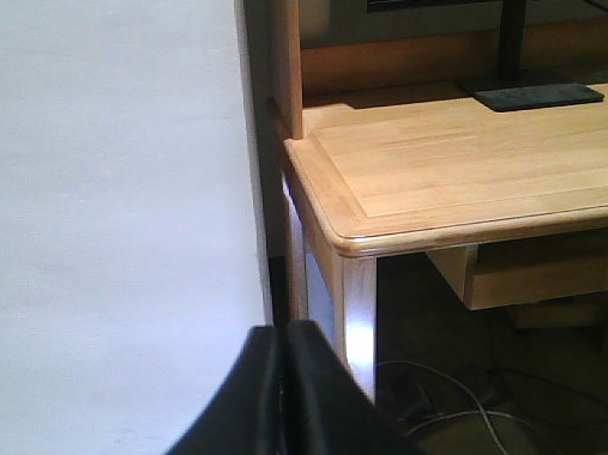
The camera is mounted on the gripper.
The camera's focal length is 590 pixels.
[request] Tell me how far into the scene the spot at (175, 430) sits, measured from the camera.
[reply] Maybe 100.8 centimetres.
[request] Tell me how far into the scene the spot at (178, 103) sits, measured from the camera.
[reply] Maybe 76.9 centimetres.
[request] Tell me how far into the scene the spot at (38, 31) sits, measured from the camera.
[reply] Maybe 69.9 centimetres.
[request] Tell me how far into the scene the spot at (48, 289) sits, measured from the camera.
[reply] Maybe 85.0 centimetres.
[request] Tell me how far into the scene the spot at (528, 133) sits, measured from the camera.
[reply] Maybe 79.8 centimetres.
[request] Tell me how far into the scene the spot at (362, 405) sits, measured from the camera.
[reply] Maybe 8.8 centimetres.
